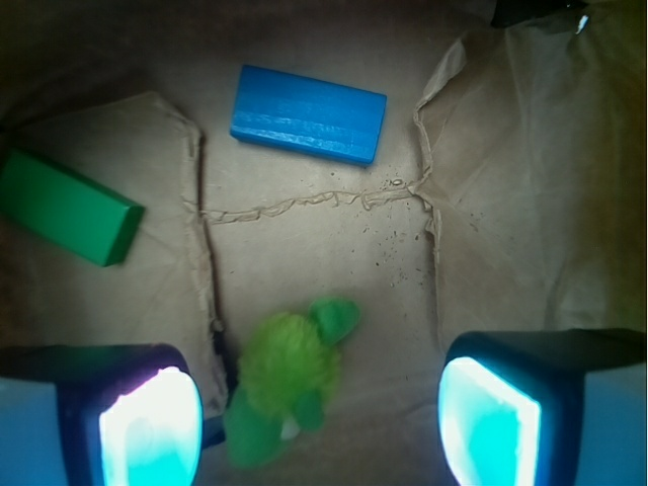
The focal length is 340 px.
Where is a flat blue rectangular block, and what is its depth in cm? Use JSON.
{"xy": [309, 112], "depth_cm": 13.8}
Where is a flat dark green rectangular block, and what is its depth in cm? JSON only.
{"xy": [66, 208], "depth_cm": 14.0}
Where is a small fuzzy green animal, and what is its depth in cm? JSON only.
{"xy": [289, 380], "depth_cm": 12.6}
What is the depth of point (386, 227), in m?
0.158
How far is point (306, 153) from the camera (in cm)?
14.9
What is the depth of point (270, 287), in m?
0.158
